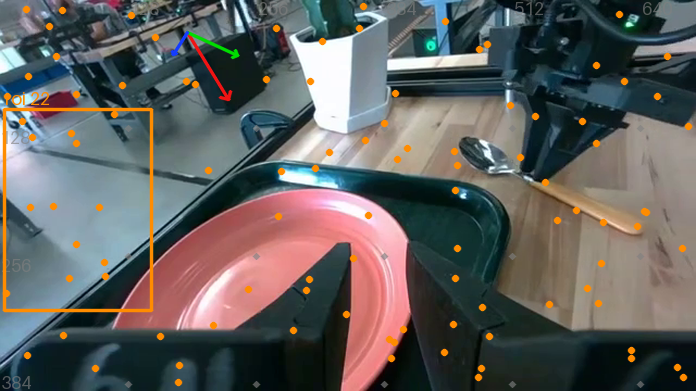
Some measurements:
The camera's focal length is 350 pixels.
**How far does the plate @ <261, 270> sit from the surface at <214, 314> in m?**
0.06 m

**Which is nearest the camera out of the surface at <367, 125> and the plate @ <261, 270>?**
the plate @ <261, 270>

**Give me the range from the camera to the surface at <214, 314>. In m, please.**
0.31 m

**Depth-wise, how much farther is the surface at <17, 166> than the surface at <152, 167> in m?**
0.87 m

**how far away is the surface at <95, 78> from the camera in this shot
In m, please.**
3.36 m

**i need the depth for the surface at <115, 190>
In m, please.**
2.76 m

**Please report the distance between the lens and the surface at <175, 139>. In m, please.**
3.33 m

